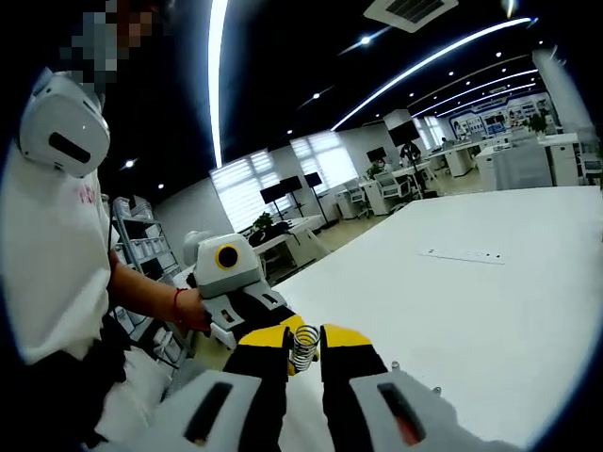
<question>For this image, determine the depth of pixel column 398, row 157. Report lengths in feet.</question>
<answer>19.5</answer>
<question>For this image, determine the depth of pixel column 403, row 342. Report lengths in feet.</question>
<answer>1.0</answer>
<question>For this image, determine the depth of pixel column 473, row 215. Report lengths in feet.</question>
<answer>1.9</answer>
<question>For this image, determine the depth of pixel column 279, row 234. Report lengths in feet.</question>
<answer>7.9</answer>
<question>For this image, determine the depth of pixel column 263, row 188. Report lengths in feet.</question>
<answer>15.6</answer>
